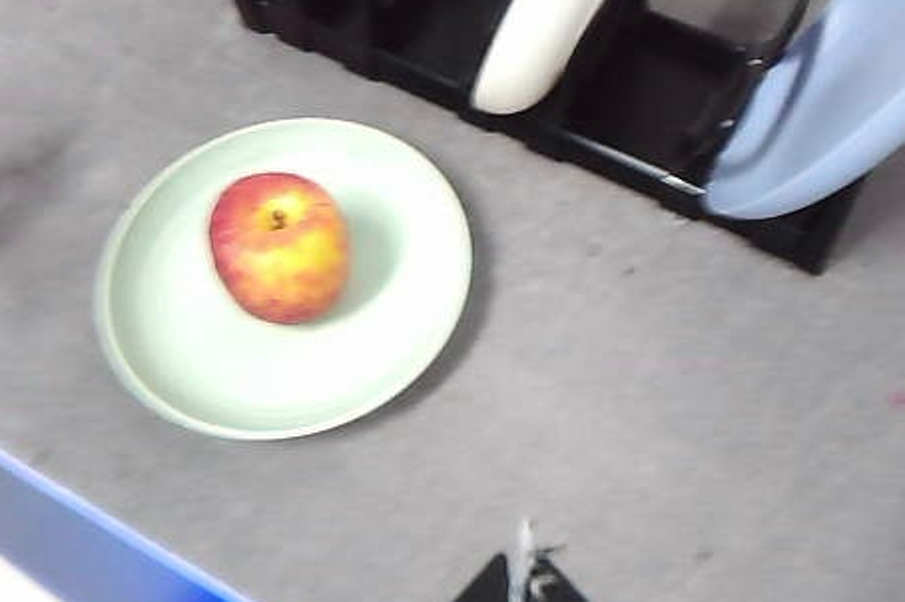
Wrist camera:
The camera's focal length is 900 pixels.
> Do you know how wide the green plate is?
About 199 mm.
> camera to the green plate distance pls
About 483 mm.
> With the gripper opened to 100 mm, will the apple fit between the fingers? Answer yes or no.
Yes.
